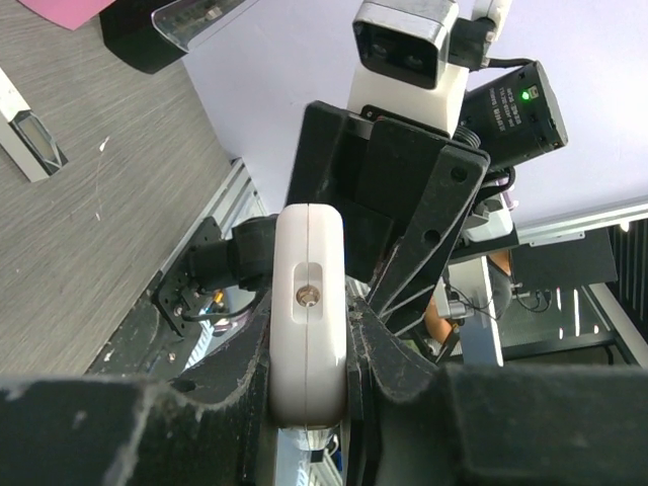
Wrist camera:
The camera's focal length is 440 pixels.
**Question:** Please verify whether the lens is less than 0.4 m from the spot at pixel x=271, y=39.
A. Yes B. No
**Answer:** B. No

**Question:** From where the camera sits, does the spot at pixel x=346, y=160 lie nearer than the spot at pixel x=197, y=289?
A. No B. Yes
**Answer:** B. Yes

**Question:** what is distance of the spot at pixel x=310, y=361 to the camera
A. 0.09 m B. 0.17 m
**Answer:** A. 0.09 m

**Question:** camera to the spot at pixel x=331, y=50 distance pls
A. 0.71 m B. 0.34 m
**Answer:** A. 0.71 m

**Question:** Work out how far the spot at pixel x=174, y=156 is from the camera's viewpoint.
A. 0.28 m B. 0.62 m C. 1.35 m D. 2.95 m
**Answer:** B. 0.62 m

